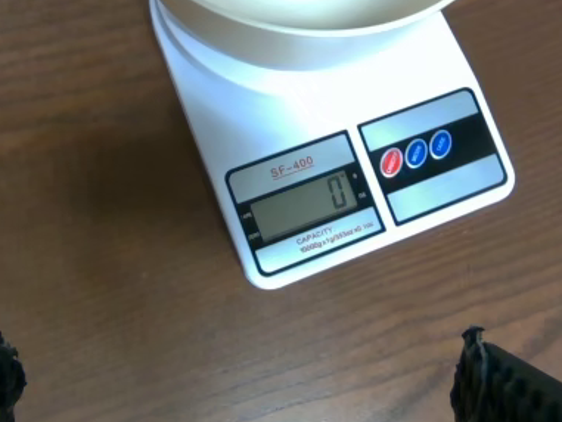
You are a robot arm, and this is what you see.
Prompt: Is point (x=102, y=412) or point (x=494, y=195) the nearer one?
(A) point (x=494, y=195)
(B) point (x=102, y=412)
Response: (B) point (x=102, y=412)

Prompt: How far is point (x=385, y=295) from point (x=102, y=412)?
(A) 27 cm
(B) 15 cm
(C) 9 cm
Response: (B) 15 cm

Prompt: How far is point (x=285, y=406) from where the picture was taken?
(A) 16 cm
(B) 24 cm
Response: (B) 24 cm

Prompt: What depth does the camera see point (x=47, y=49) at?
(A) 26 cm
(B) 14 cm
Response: (A) 26 cm

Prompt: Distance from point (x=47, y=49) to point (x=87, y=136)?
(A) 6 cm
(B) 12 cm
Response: (A) 6 cm

